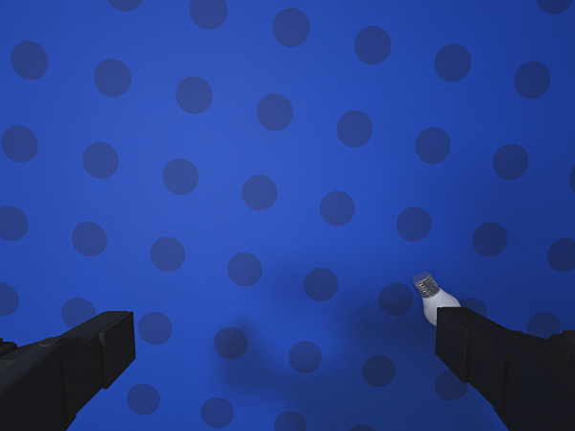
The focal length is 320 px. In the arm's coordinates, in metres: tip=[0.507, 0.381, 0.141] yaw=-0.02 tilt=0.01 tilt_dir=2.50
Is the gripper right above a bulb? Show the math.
Bulb: pixel (432, 296)
Where the gripper would land: (287, 262)
Offset right in the image ≈ 0.102 m
Offset up in the image ≈ -0.022 m
Image right, in the arm's axes = (cos(yaw), sin(yaw)) = (cos(-0.02), sin(-0.02)) = (1.000, -0.020)
Image up, in the arm's axes = (-sin(yaw), cos(yaw)) = (0.020, 1.000)
Move = offset right · image right + offset up · image up = 0.102 · (1.000, -0.020) + (-0.022) · (0.020, 1.000) = (0.102, -0.024) m
New position = tip + move = (0.507, 0.381) + (0.102, -0.024) = (0.609, 0.357) m
Distance to move = √(0.102² + (-0.024)²) = 0.105 m
Lined up (within 0.02 m)? 0.105 ≥ 0.02, so no
